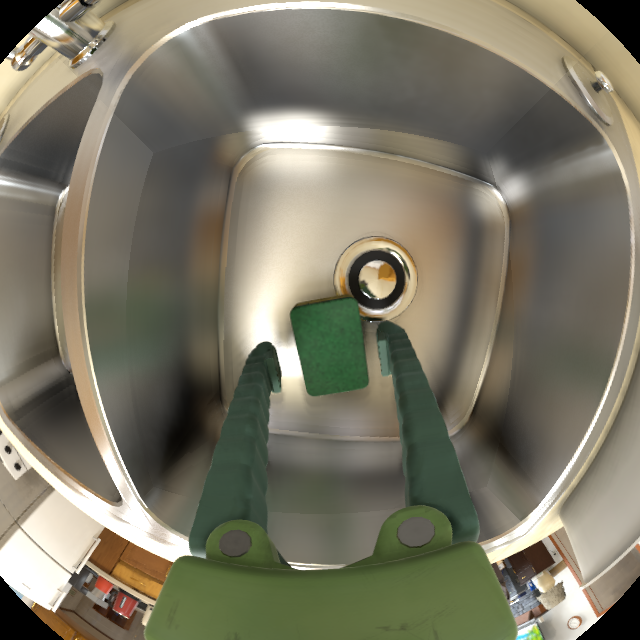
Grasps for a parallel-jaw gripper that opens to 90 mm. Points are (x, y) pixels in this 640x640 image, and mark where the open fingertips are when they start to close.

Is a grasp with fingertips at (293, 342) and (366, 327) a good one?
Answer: Yes

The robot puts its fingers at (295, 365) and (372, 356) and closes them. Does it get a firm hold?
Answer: Yes

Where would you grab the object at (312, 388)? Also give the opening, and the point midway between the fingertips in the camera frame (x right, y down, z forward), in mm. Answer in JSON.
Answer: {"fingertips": [[290, 349], [371, 335]], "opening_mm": 87, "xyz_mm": [11, 24, 257]}

